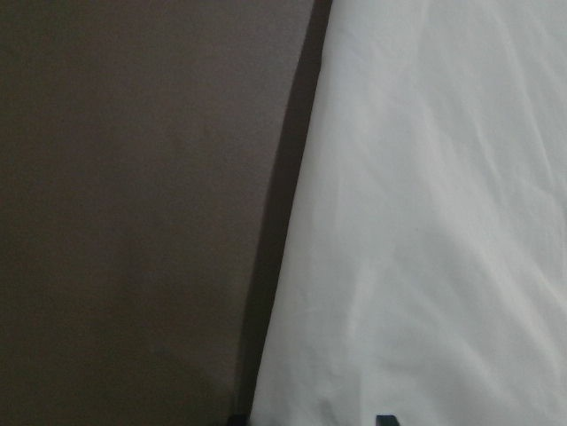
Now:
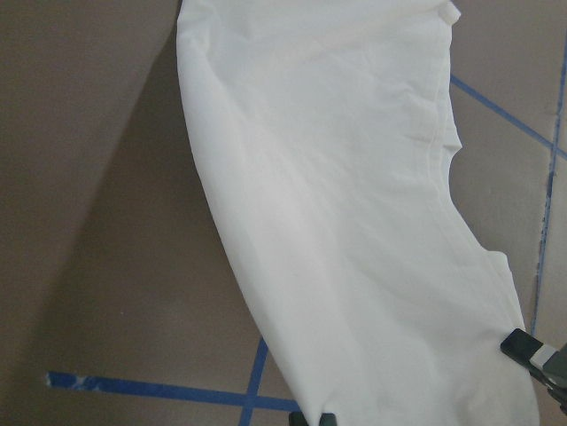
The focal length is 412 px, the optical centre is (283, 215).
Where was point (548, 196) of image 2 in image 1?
out of view
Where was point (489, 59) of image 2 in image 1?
out of view
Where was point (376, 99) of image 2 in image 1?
out of view
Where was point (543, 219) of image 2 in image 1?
out of view
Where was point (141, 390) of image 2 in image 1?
out of view
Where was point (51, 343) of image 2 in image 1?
out of view
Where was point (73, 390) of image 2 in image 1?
out of view
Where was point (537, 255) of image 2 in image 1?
out of view
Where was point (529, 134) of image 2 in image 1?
out of view
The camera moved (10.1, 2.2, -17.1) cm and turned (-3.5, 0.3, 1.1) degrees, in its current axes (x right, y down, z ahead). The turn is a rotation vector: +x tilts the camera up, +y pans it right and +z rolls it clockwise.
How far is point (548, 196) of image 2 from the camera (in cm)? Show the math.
In image 1: out of view, so can't triangulate
Depth by eye ≈ 60.0 cm
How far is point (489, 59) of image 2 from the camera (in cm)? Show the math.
In image 1: out of view, so can't triangulate
Depth by eye ≈ 55.2 cm
